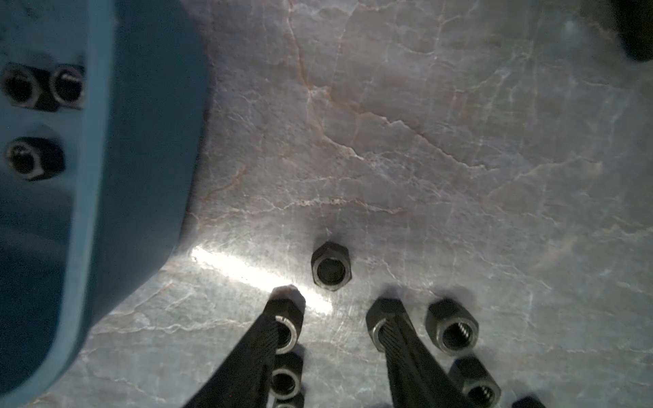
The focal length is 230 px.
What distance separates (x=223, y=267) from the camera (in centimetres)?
13.0

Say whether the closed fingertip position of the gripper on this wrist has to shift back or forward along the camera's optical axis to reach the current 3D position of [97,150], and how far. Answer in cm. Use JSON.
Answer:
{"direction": "back", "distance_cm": 4.4}

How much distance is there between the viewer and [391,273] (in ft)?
0.429

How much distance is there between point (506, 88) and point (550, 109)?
25 millimetres

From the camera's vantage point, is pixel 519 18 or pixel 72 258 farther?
pixel 519 18

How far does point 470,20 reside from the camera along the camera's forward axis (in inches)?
4.20

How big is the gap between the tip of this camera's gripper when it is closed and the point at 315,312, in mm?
43

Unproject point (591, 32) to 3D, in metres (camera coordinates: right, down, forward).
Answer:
(0.125, -0.074, 0.107)

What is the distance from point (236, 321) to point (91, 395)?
0.364ft

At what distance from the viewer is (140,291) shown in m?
0.134

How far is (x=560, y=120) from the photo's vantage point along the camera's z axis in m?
0.115

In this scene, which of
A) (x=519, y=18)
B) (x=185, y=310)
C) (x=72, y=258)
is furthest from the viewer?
(x=185, y=310)

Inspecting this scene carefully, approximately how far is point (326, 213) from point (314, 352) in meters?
0.083

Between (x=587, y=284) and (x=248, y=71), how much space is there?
21.5 centimetres

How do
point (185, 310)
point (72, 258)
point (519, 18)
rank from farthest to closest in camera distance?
point (185, 310) → point (519, 18) → point (72, 258)

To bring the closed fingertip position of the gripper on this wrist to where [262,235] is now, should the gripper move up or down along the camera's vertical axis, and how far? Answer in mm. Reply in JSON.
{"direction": "up", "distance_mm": 32}

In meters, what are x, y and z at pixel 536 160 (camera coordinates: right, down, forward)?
(0.109, -0.019, 0.118)

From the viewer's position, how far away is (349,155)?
0.389 feet

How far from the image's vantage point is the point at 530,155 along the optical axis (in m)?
0.118

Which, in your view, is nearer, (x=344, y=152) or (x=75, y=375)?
(x=344, y=152)

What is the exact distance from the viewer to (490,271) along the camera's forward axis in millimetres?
130

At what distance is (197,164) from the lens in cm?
11.9

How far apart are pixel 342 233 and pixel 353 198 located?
0.019 meters

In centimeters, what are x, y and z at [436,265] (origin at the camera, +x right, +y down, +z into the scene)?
(6.2, 3.5, 13.0)

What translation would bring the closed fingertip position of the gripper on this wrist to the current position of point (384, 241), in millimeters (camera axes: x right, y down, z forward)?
(32, -29, 32)

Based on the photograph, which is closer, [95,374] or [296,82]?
[296,82]

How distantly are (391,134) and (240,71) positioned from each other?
80 mm
